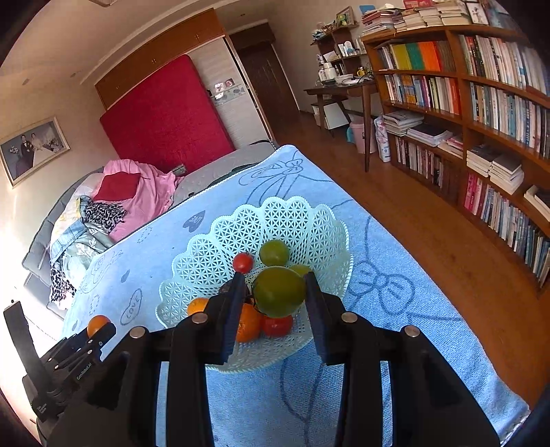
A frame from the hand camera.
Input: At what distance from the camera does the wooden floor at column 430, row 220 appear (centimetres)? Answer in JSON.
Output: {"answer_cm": 101.6}
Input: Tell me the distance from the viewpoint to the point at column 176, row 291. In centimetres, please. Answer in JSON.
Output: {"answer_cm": 23.0}
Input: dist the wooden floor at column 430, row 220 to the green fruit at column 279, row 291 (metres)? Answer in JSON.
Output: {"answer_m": 1.311}
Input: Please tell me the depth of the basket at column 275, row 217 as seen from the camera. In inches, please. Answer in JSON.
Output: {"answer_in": 11.0}
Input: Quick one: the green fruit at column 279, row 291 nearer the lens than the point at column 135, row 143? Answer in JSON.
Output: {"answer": true}
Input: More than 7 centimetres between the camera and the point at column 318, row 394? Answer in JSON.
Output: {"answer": true}
